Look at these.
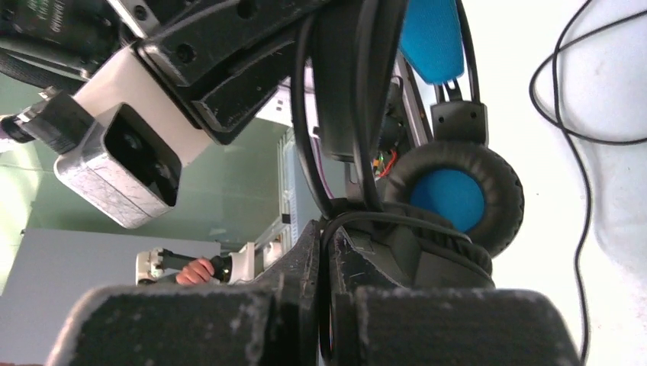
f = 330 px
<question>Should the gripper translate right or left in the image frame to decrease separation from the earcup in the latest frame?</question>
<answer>Right.</answer>
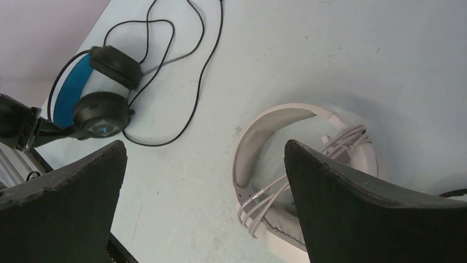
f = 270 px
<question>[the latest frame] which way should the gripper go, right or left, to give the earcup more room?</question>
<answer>Right.</answer>
